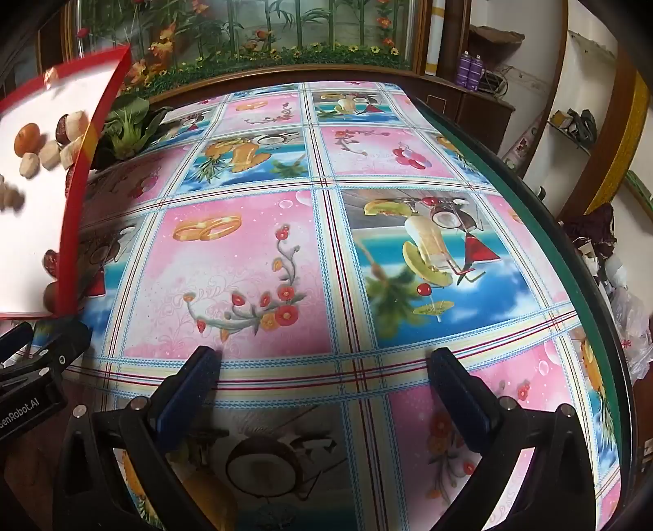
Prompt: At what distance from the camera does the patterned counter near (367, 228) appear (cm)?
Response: 16

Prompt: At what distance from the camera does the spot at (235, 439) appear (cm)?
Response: 9

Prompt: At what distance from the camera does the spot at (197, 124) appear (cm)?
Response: 30

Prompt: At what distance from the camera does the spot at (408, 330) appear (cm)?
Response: 12

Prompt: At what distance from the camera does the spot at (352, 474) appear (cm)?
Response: 8

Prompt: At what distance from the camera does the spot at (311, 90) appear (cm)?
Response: 34

